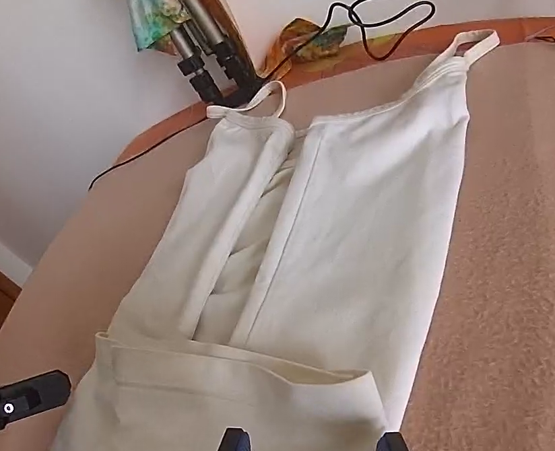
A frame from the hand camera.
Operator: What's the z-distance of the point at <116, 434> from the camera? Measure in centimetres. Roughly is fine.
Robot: 18 cm
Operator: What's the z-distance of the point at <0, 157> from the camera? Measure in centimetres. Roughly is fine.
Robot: 94 cm
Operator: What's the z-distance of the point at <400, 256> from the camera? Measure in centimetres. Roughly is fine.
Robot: 18 cm
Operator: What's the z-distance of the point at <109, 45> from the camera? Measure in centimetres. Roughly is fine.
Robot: 57 cm
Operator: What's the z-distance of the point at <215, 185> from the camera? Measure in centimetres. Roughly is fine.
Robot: 30 cm
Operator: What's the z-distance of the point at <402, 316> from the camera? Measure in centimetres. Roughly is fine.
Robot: 16 cm
